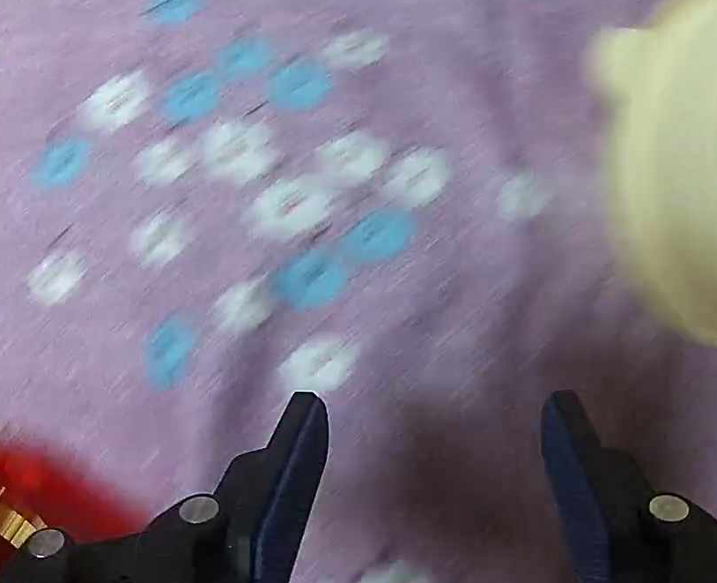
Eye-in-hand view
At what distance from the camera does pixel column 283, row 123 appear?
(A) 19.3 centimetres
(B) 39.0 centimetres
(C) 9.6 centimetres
A
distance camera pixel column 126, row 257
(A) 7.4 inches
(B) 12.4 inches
A
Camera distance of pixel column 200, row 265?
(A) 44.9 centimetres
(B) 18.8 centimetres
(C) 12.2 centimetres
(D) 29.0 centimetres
B
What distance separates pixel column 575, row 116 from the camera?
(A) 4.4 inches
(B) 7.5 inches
B
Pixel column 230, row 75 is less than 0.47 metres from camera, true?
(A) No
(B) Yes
B
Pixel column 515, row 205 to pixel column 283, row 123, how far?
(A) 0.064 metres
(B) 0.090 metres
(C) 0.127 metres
B
